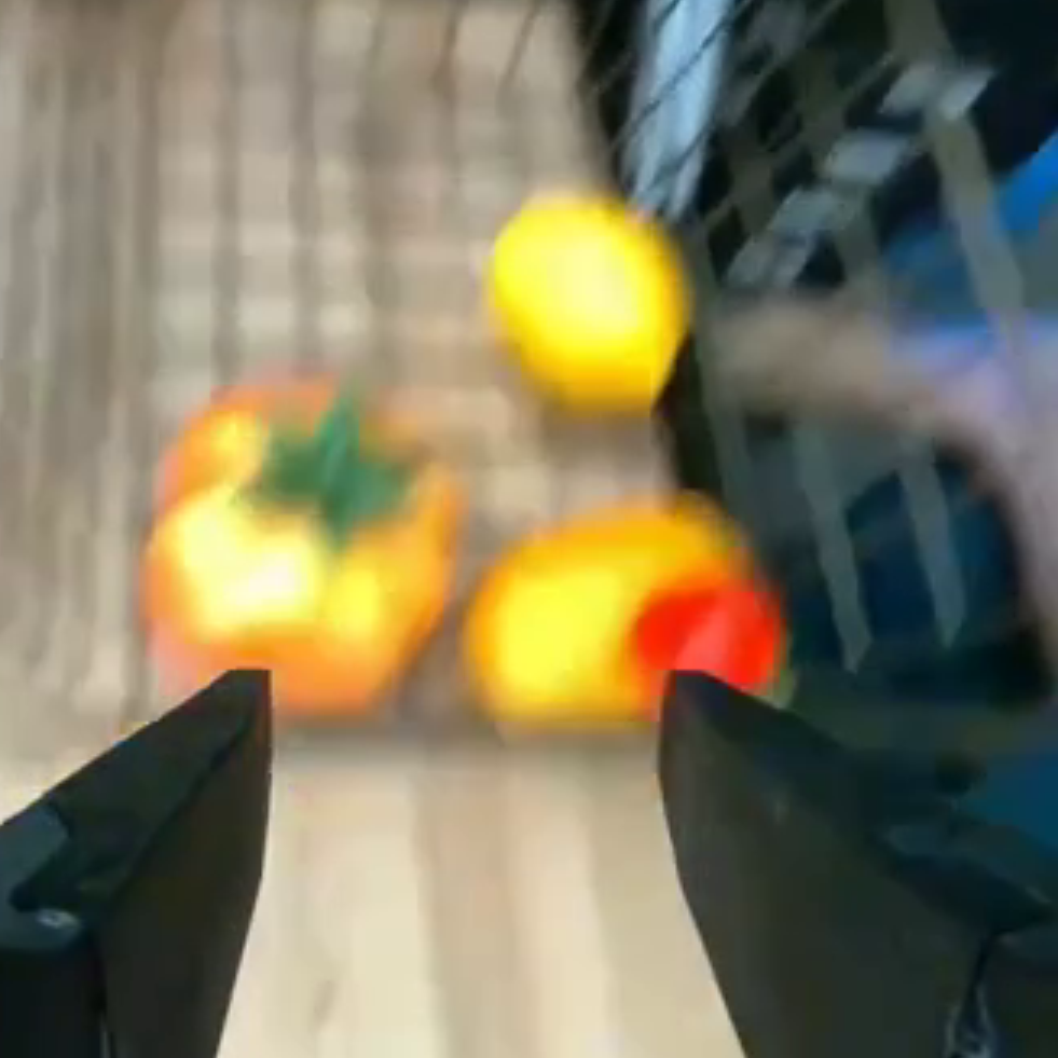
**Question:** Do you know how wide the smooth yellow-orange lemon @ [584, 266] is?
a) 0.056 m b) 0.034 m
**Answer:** a)

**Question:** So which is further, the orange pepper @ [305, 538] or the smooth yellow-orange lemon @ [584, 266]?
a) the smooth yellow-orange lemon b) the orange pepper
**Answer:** a)

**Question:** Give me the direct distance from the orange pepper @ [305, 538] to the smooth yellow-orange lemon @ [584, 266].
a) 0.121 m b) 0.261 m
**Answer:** a)

